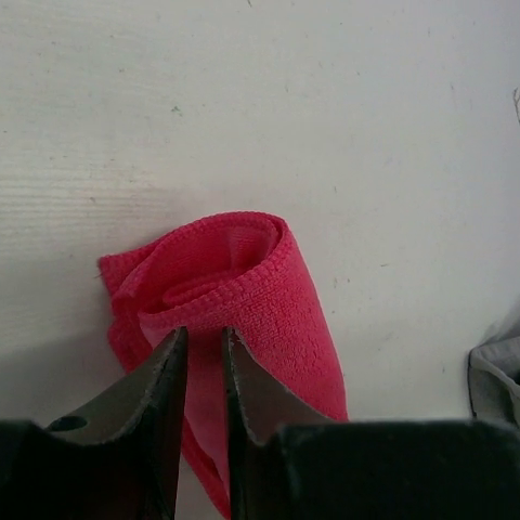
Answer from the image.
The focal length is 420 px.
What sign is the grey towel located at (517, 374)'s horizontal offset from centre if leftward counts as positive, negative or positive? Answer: negative
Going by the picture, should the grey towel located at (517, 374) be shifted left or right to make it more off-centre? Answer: right
